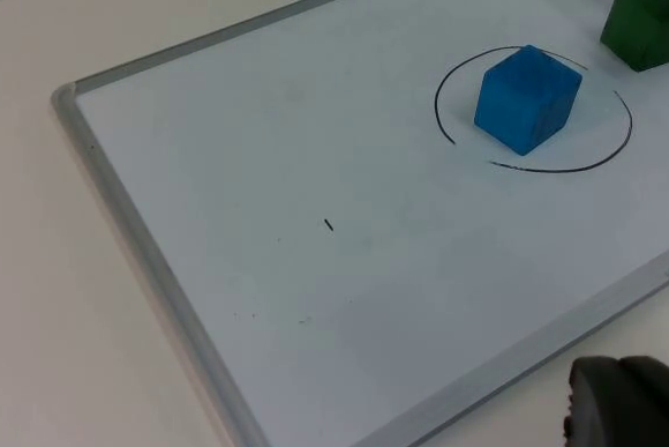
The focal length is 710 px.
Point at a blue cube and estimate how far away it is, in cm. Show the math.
Location: (527, 101)
Opposite edges: (499, 141), (551, 55)
Size in the image = √((551 - 499)² + (141 - 55)²) = 100 px
True size ≈ 7.0 cm
Depth = focal length × true size / size in the image = 710 × 7.0 / 100 = 49.7 cm
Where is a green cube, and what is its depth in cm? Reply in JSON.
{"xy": [648, 22], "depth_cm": 56.4}
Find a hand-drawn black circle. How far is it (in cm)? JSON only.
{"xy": [542, 170], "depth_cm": 51.4}
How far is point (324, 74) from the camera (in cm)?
58.4
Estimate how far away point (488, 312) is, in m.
0.438
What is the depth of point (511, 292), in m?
0.448
